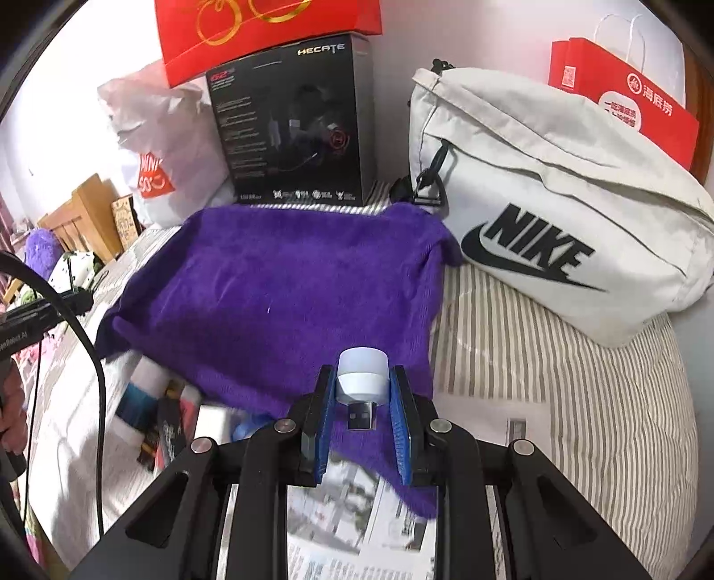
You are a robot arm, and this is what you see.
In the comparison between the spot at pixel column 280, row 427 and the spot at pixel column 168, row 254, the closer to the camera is the spot at pixel column 280, row 427.
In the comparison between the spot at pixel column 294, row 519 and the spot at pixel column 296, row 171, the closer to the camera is the spot at pixel column 294, row 519.
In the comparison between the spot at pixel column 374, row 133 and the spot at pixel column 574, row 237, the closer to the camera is the spot at pixel column 574, row 237.
